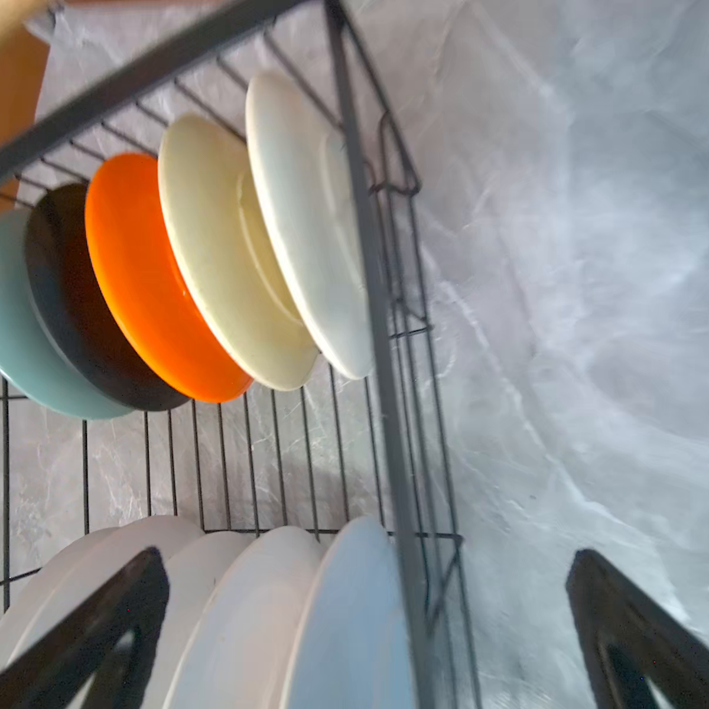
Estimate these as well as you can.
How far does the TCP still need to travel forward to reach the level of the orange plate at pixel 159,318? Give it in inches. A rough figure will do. Around 5 in to go.
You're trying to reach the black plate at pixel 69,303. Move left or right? left
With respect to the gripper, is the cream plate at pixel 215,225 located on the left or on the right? From what I can see, left.
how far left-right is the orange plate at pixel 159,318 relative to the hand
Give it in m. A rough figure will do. Around 0.10 m to the left.
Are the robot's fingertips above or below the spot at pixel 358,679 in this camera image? The robot's fingertips appear above the spot at pixel 358,679 in the camera image.
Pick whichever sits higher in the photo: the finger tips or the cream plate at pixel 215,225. The cream plate at pixel 215,225 is higher in the photo.
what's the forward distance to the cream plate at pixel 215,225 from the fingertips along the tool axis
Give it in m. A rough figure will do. 0.12 m.
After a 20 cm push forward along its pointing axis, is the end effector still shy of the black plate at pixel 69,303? No
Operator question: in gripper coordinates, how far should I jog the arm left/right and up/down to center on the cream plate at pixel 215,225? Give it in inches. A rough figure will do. Move 3 in to the left and 2 in up.
